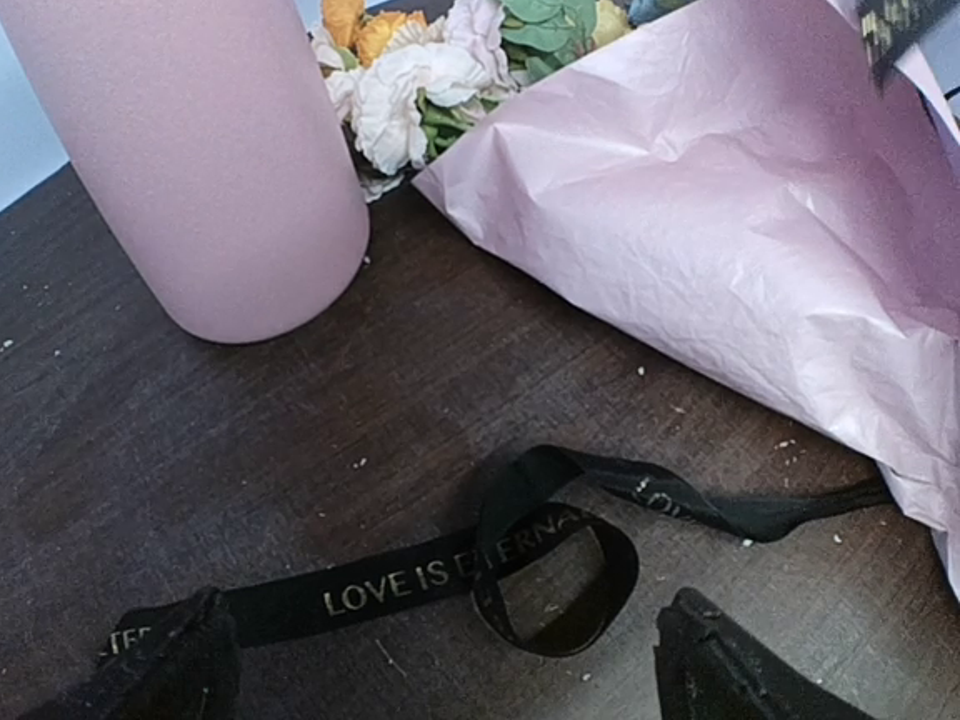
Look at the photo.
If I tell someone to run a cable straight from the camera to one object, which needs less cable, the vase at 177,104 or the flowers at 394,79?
the vase

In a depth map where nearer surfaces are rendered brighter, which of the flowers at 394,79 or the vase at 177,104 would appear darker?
the flowers

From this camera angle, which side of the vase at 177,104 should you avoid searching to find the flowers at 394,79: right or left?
left

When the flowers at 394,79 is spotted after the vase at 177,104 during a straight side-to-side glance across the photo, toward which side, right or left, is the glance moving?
right

